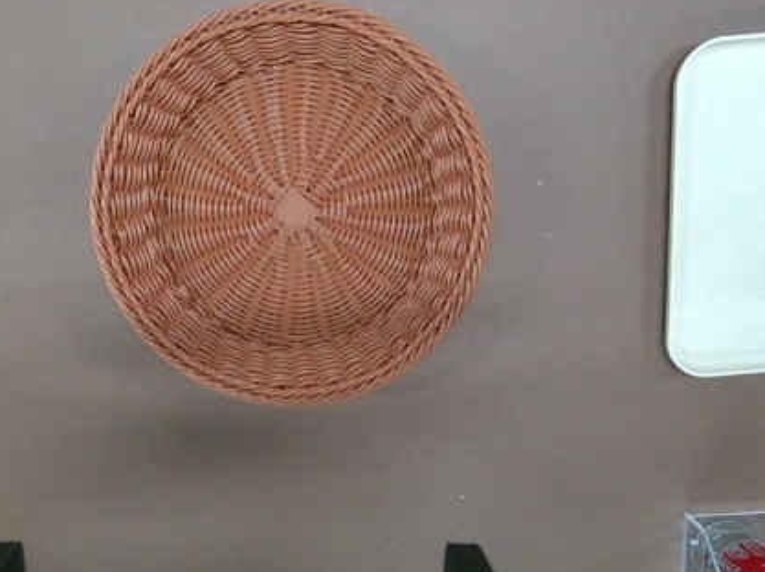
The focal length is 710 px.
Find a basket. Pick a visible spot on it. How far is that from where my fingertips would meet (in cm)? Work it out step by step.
Where the fingertips would meet: at (240, 554), depth ≈ 16.3 cm
Basket: at (294, 175), depth ≈ 55.4 cm
Forward = object depth − fingertip depth = 55.4 − 16.3 = 39.1 cm
Right of the fingertips ≈ 1.3 cm
Down from the fingertips ≈ -17.0 cm
Straight-line distance = √(forward² + right² + down²) = √(39.1² + 1.3² + (-17.0)²) = 42.7 cm
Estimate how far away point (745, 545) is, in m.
0.601
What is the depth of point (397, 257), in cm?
56.3
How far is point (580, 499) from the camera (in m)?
0.624
